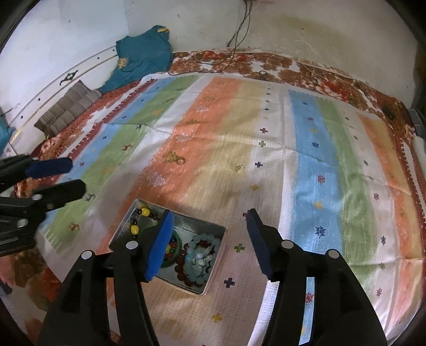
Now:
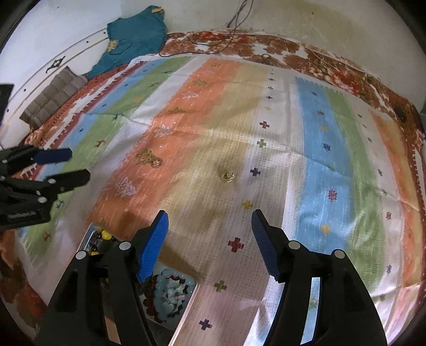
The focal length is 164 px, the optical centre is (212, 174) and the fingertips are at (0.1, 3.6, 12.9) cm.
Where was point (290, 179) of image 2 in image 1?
[286, 168]
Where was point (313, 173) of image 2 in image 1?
[304, 163]
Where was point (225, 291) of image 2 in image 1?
[244, 251]
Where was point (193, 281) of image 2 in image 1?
[219, 243]
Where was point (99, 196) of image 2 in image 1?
[132, 187]
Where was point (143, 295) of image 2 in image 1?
[175, 263]
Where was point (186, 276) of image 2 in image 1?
[213, 238]
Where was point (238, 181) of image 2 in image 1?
[246, 171]
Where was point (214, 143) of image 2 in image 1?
[226, 145]
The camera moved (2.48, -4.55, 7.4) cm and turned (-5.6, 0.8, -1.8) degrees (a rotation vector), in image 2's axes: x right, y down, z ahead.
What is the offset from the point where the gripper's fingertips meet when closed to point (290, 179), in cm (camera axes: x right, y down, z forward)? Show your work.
Match in image 1: (286, 168)
Lens distortion: small
With the camera's turn undone = (286, 168) rotated by (5.6, -0.8, 1.8) degrees = (284, 154)
Disparity in y = 154 - 179 = -25 px
Pixels from centre = 154 - 174 = -20 px
Depth = (focal length × move down - pixels from centre × move ahead) / disparity = (164 × (-4.55) - (-20) × 7.4) / (-25) = (-746.2 - (-148)) / (-25) = -598.2 / (-25) = 23.9 cm
Right of the camera ≈ 12.3 cm
Down from the camera ≈ 0.9 cm
From the fingertips = (right, down, depth) - fingertips = (12.3, 0.9, 23.9) - (0.1, 3.6, 12.9) = (12.2, -2.7, 11.0) cm
Between the fingers? no
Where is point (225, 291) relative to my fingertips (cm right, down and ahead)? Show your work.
Match in image 1: (244, 251)
Lens distortion: too large to triangulate
Depth ≈ 15.9 cm
Right of the camera ≈ 1.6 cm
Down from the camera ≈ 13.9 cm
From the fingertips = (right, down, depth) - fingertips = (1.6, 13.9, 15.9) - (0.1, 3.6, 12.9) = (1.5, 10.3, 3.0) cm
Between the fingers? no
